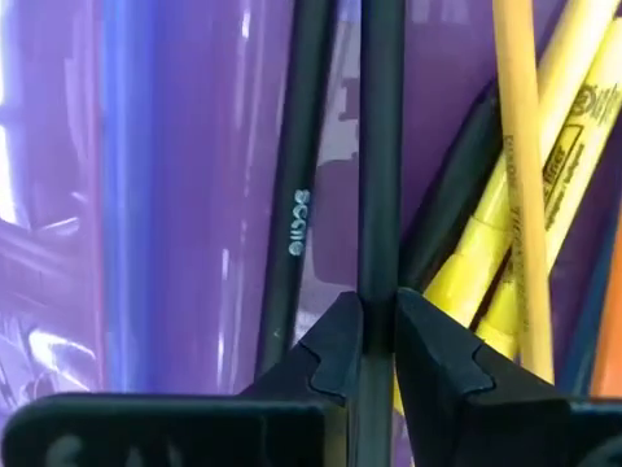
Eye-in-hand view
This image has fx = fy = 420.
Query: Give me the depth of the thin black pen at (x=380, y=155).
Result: It's roughly 9.6 centimetres from the lens.
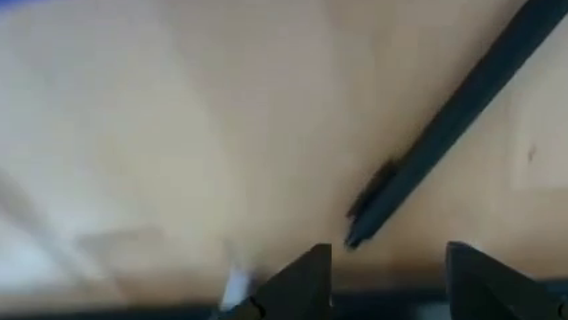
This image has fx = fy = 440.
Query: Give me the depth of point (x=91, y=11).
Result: It's roughly 12.7 centimetres from the lens.
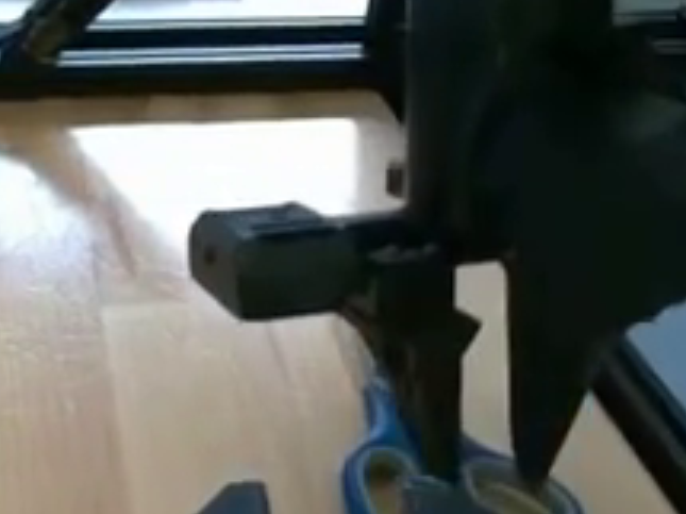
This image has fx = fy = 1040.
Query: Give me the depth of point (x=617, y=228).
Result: It's roughly 26.3 centimetres from the lens.
